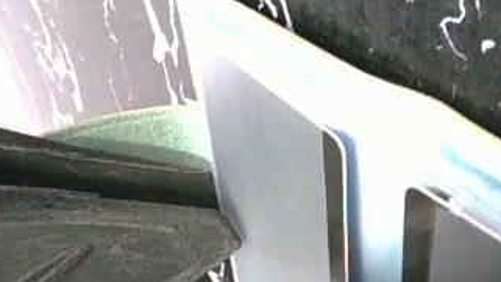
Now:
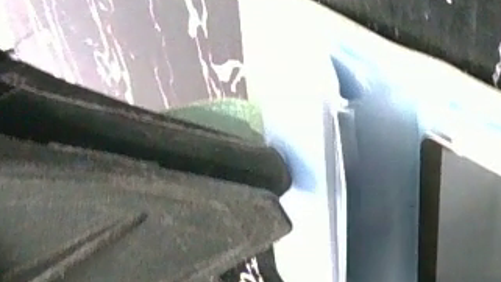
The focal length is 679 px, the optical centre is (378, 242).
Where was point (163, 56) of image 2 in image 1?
[120, 69]
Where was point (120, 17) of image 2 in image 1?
[66, 15]
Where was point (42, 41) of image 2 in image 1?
out of view
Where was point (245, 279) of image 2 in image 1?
out of view
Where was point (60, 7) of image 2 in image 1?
out of view
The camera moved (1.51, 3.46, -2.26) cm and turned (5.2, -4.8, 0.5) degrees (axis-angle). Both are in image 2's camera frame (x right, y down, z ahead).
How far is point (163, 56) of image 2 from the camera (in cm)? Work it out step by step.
Match in image 1: (120, 69)
Lens distortion: small
Without the rotation = (120, 69) rotated by (-5.2, 4.8, -0.5) degrees = (186, 139)
Parallax in y = 139 - 56 = 83 px
Pixels from centre = 139 - 242 = -103 px
Depth = (focal length * move down - pixels from centre * move ahead) / parallax = (679 * 3.46 - (-103) * (-2.26)) / 83 = (2349.34 - 232.78) / 83 = 2116.56 / 83 = 25.5 cm
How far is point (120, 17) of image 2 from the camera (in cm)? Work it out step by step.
Match in image 1: (66, 15)
Lens distortion: small
Without the rotation = (66, 15) rotated by (-5.2, 4.8, -0.5) degrees = (138, 90)
Parallax in y = 90 - 17 = 73 px
Pixels from centre = 90 - 242 = -152 px
Depth = (focal length * move down - pixels from centre * move ahead) / parallax = (679 * 3.46 - (-152) * (-2.26)) / 73 = (2349.34 - 343.52) / 73 = 2005.82 / 73 = 27.5 cm
